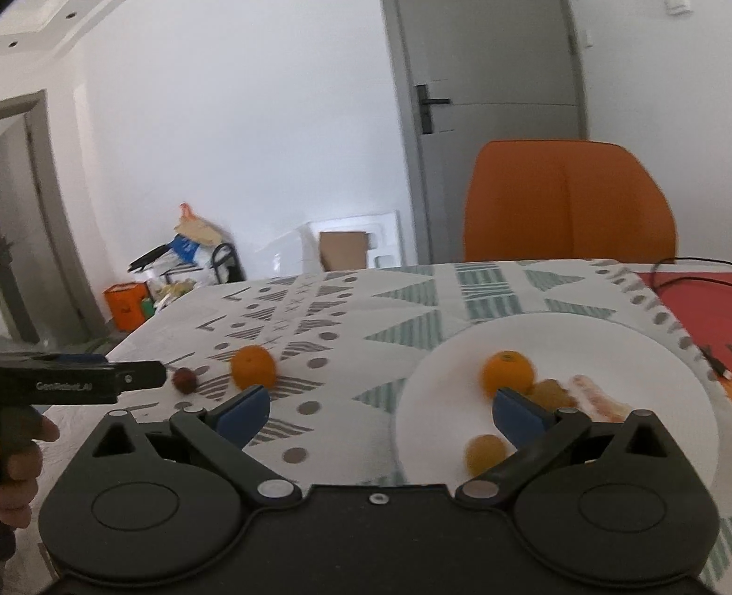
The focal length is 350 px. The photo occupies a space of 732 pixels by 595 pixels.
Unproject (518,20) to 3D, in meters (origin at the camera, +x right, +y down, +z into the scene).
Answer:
(0.680, -1.278, 1.104)

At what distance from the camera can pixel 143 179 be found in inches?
71.53

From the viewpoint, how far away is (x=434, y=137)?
57.36 inches

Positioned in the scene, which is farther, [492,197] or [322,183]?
[322,183]

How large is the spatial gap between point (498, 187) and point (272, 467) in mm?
609

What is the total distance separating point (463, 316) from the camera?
338 mm

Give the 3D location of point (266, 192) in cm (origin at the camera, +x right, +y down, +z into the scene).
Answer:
(-52.3, -55.1, 173.3)

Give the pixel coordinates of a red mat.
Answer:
(697, 304)

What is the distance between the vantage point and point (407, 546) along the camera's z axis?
42 mm

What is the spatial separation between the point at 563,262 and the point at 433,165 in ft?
4.041

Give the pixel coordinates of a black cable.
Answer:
(689, 278)

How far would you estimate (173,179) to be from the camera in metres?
1.789

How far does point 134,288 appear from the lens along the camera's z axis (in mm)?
1994

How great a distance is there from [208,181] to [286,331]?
1.748 metres

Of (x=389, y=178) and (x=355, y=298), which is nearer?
(x=355, y=298)

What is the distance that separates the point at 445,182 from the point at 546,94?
2.188ft

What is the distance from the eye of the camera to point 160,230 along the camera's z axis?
1.957 meters

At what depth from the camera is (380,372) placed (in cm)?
28.3

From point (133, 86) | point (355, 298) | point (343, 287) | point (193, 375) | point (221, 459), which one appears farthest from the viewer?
point (133, 86)
